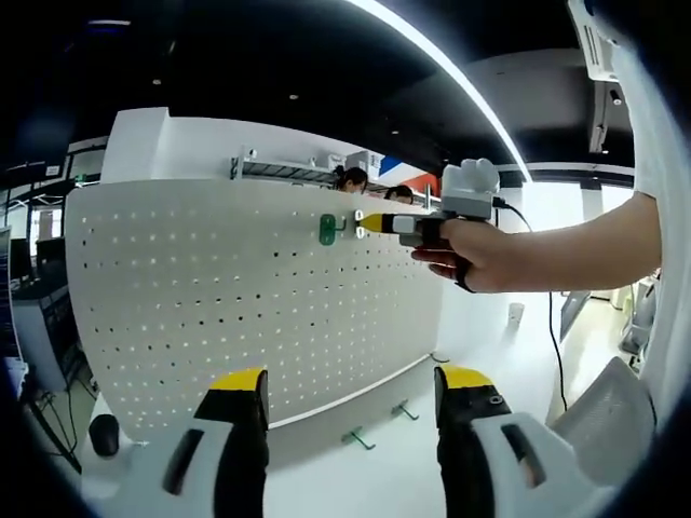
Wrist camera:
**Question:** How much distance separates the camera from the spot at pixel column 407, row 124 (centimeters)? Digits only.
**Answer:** 288.9

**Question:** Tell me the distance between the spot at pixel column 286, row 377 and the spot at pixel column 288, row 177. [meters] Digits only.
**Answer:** 2.814

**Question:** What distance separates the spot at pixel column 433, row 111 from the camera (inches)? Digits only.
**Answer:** 98.9

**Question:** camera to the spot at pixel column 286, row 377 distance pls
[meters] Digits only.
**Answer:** 0.303

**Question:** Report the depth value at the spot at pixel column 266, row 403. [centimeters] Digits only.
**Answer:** 8.9

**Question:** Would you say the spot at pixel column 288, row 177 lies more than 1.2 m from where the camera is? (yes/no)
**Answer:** Yes

